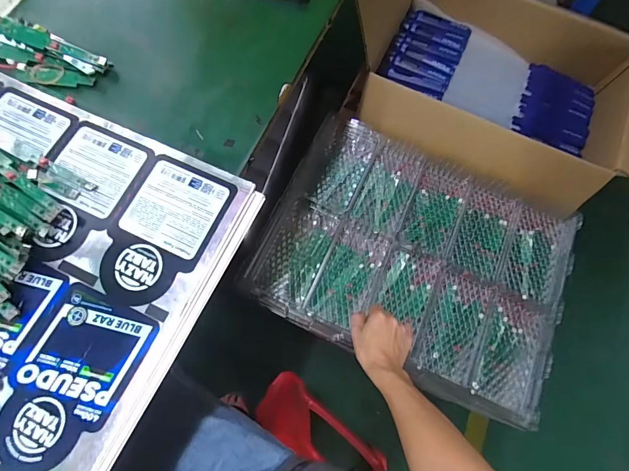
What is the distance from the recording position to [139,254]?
33.2 centimetres

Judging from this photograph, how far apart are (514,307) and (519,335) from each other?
5.1 cm

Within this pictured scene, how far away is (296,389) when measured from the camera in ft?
3.076

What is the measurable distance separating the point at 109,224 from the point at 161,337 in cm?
12.2

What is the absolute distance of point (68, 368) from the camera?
301 mm

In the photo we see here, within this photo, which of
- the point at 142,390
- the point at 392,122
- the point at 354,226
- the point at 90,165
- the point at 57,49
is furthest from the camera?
the point at 392,122

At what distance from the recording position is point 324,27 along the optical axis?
0.446 metres

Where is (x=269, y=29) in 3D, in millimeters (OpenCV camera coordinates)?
(-56, -255, 436)

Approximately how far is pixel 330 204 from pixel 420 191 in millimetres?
190

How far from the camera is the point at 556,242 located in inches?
28.21

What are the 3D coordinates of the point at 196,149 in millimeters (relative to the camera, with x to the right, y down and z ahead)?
(-128, -93, 382)

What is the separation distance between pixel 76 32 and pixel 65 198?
217 mm

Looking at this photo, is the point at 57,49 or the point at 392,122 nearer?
the point at 57,49

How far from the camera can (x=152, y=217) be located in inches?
13.43

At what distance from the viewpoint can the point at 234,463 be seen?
0.414 meters

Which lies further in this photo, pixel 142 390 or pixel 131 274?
pixel 131 274

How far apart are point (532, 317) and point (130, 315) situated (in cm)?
68.0

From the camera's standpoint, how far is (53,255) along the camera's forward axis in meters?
0.330

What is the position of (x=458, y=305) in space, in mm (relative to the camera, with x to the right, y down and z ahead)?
(269, 131, 656)

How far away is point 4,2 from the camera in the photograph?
1.431 feet

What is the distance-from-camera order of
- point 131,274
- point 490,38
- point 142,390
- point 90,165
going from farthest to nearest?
1. point 490,38
2. point 90,165
3. point 131,274
4. point 142,390

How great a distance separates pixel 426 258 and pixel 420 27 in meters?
0.670

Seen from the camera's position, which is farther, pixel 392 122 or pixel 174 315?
pixel 392 122
